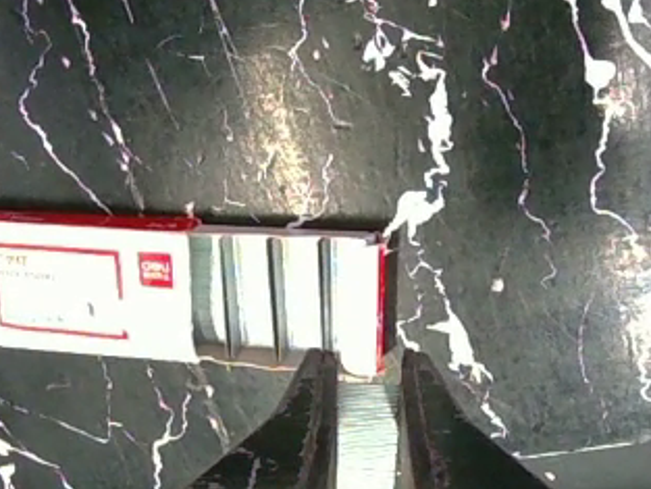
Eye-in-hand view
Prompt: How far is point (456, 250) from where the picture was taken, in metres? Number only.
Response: 0.215

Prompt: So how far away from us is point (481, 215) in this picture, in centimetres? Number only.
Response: 21.0

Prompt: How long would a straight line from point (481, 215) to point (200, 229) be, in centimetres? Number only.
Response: 7.6

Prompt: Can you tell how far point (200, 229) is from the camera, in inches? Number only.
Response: 8.9

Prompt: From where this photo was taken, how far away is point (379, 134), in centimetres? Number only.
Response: 21.0

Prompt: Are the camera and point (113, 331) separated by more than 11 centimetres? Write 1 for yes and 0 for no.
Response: 1

